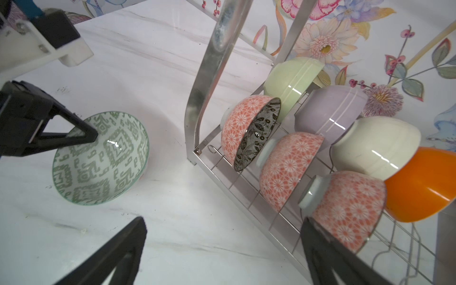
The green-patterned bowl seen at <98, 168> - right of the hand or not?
No
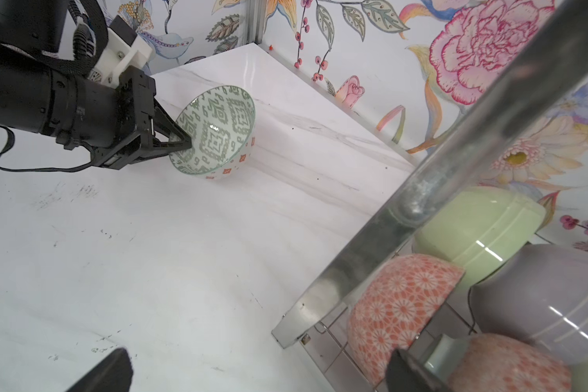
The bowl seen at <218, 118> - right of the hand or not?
No
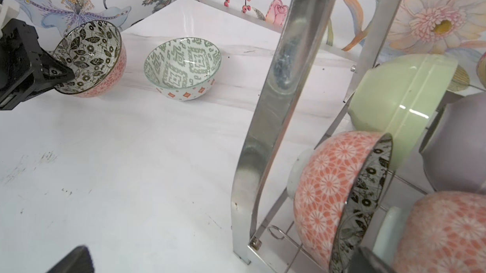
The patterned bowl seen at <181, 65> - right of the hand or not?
No
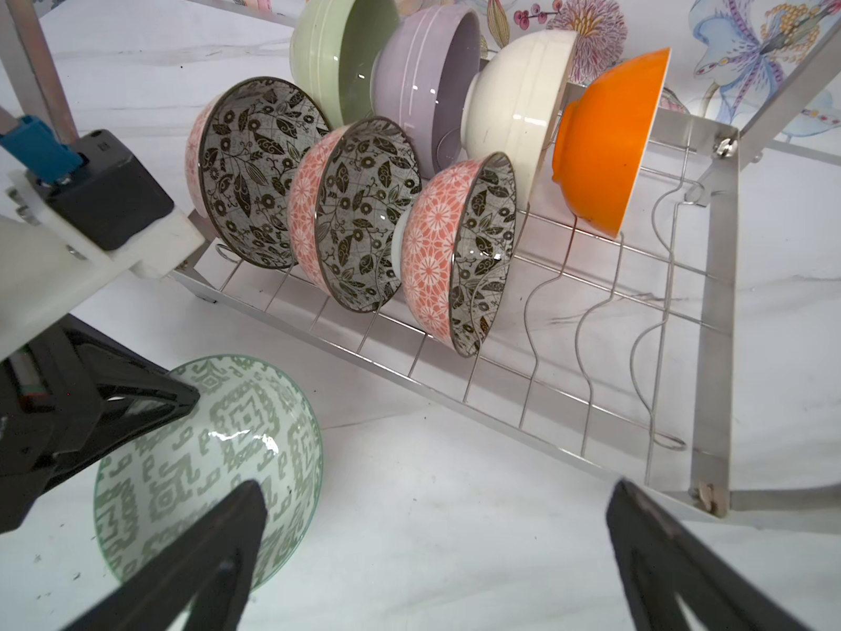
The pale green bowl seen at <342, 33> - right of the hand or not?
No
